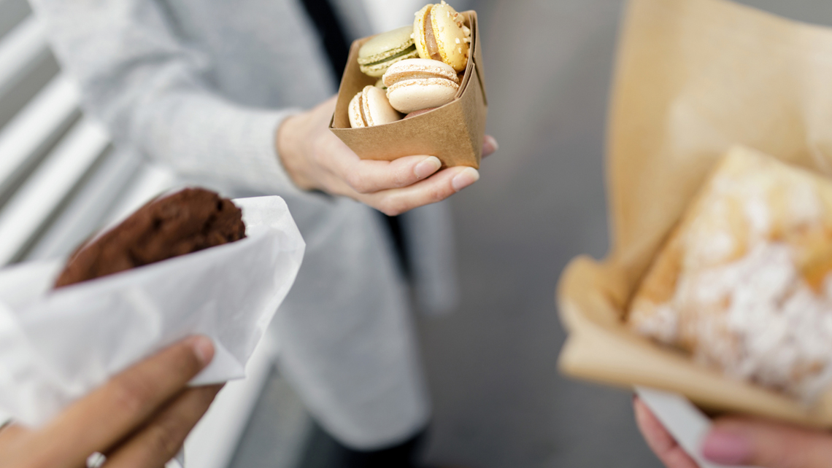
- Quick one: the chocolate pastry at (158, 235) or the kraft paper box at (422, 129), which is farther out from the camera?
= kraft paper box
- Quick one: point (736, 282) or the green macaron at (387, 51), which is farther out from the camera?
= point (736, 282)
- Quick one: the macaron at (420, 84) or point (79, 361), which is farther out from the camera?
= macaron at (420, 84)
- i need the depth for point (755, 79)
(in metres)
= 0.442
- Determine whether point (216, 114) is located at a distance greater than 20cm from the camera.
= yes
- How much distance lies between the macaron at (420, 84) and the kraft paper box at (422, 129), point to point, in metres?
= 0.025
